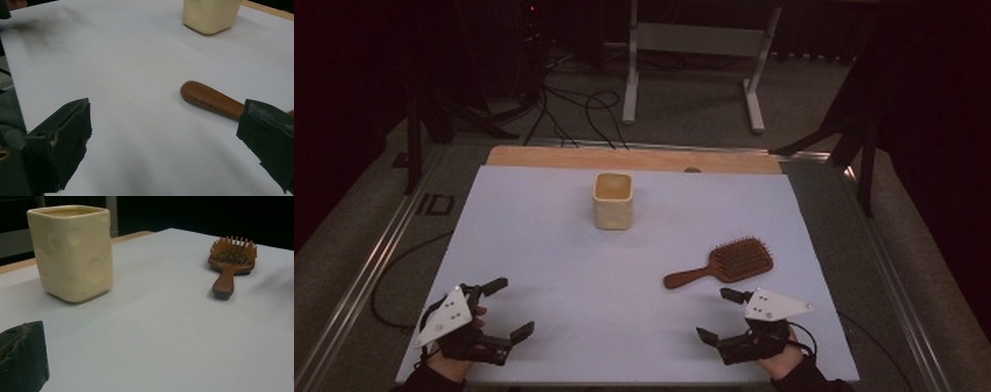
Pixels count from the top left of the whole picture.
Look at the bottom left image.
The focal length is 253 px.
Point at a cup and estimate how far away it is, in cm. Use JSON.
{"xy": [71, 250], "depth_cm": 29.4}
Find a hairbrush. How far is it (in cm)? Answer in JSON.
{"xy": [229, 261], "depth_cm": 44.2}
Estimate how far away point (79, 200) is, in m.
2.096
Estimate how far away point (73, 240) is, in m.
0.290
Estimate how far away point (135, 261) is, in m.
0.489
